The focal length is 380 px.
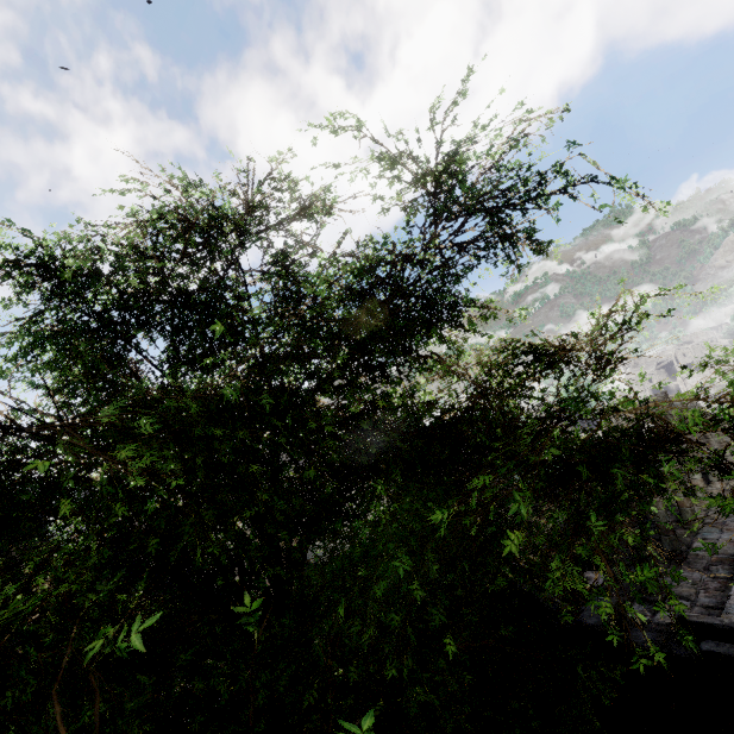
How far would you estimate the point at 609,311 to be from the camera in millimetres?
4802

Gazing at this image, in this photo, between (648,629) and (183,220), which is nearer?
(183,220)

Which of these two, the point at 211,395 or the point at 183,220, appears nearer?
the point at 211,395

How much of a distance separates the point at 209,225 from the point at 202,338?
1.48 meters

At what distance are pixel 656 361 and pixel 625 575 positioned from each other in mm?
84341

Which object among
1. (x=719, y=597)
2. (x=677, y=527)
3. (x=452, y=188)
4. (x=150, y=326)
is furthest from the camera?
(x=677, y=527)

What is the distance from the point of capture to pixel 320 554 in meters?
33.6

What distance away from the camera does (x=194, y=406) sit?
3013 mm

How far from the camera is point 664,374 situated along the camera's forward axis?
227 ft

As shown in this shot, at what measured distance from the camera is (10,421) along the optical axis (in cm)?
277

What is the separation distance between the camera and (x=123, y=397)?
293 cm

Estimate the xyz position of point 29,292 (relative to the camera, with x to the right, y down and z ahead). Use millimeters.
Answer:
(-2926, -650, 3319)

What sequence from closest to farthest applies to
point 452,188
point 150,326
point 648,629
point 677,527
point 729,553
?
point 452,188 → point 150,326 → point 648,629 → point 729,553 → point 677,527

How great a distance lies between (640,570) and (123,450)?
3302 millimetres

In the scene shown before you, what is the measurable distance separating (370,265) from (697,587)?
58.3 ft

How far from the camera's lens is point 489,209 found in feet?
11.6

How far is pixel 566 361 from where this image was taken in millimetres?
6717

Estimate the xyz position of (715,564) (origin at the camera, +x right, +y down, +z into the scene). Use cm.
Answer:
(1333, 754, 1442)

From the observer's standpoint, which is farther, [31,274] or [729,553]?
[729,553]

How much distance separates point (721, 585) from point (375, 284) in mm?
17775

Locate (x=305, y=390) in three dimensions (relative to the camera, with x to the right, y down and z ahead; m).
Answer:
(-0.59, 0.23, 3.63)

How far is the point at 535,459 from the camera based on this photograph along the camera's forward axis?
2.56m

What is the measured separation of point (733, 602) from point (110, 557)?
16918 mm
